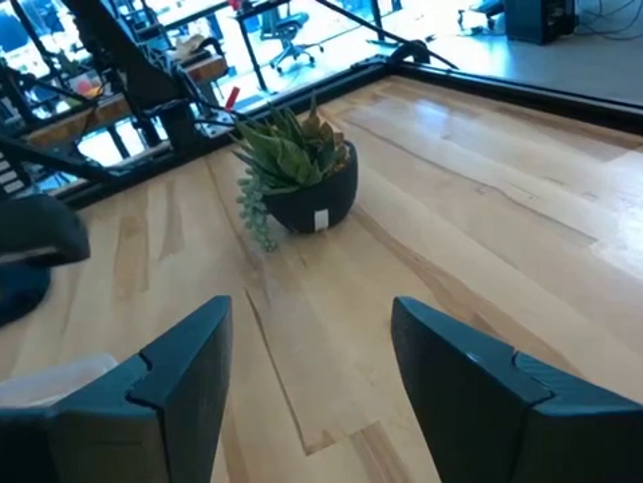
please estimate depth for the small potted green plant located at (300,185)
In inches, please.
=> 14.4 in
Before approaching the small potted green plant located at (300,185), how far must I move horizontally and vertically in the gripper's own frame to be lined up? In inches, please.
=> 0.1 in right; 1.1 in down
